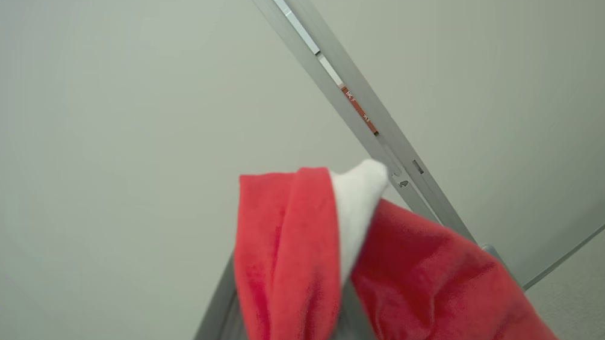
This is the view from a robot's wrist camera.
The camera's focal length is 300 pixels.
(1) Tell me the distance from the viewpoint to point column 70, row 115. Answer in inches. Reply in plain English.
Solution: Measured from the camera, point column 70, row 115 is 21.1 in away.
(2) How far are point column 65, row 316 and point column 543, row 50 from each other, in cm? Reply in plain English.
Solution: The actual distance between point column 65, row 316 and point column 543, row 50 is close to 114.9 cm.
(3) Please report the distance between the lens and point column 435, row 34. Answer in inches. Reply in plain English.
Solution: The distance between the lens and point column 435, row 34 is 22.5 in.
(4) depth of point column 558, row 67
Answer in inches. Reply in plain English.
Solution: Point column 558, row 67 has a depth from the camera of 23.6 in.
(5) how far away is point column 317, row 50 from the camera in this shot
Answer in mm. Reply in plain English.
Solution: In camera coordinates, point column 317, row 50 has a depth of 560 mm.
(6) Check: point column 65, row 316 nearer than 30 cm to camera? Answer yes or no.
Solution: no
